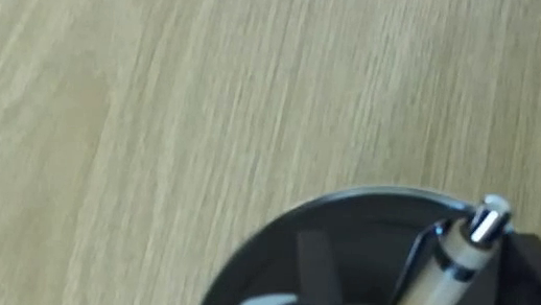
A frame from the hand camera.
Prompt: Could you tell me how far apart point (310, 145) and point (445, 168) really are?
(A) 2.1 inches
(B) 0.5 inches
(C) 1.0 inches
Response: (A) 2.1 inches

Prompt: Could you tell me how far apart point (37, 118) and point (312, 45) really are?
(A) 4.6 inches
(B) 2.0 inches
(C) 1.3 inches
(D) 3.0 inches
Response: (A) 4.6 inches

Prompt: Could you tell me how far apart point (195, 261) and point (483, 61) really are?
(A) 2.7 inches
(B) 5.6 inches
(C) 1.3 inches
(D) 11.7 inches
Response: (B) 5.6 inches

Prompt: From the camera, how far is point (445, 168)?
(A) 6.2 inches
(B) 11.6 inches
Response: (B) 11.6 inches

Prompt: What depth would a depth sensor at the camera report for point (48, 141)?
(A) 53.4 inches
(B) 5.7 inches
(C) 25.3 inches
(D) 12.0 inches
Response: (D) 12.0 inches

